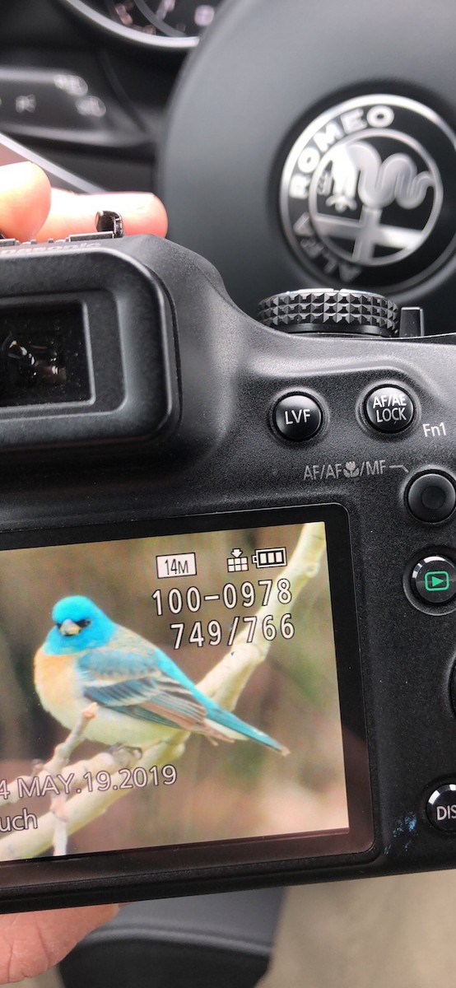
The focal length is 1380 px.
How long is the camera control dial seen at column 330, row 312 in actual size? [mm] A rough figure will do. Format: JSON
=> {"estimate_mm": 22}
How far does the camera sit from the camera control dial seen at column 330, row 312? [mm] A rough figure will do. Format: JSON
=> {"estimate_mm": 216}
